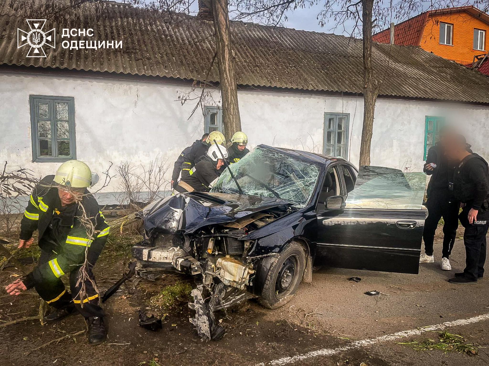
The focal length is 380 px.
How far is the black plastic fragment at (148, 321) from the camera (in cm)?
343.4
